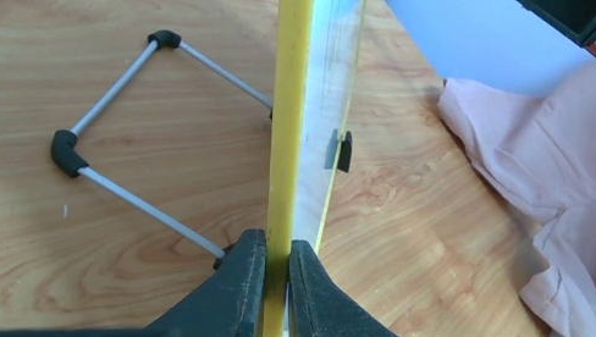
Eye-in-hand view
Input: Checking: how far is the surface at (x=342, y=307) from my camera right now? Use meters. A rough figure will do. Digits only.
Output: 0.09
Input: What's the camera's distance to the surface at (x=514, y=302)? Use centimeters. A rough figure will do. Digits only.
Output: 53
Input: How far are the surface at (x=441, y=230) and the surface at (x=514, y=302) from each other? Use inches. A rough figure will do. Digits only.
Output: 4
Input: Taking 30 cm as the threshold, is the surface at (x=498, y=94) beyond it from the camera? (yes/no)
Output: Yes
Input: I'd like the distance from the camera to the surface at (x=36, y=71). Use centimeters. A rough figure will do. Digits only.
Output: 27
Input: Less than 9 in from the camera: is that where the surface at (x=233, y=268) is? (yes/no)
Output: Yes
